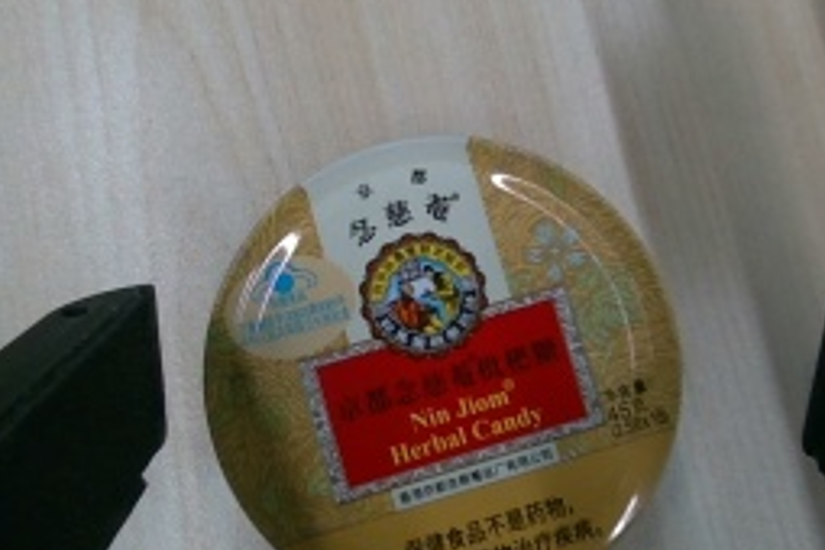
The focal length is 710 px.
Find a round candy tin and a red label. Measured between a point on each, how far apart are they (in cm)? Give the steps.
Round candy tin: pixel (444, 351), depth ≈ 10.4 cm
Red label: pixel (422, 412), depth ≈ 10.3 cm
Difference in the image plane ≈ 0.9 cm
Depth difference = 10.4 - 10.3 = 0.1 cm
Total distance = √(difference in the image plane² + depth difference²) = √(0.9² + 0.1²) = 0.9 cm
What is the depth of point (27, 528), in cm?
6.1
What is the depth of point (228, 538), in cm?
12.2
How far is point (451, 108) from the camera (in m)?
0.129
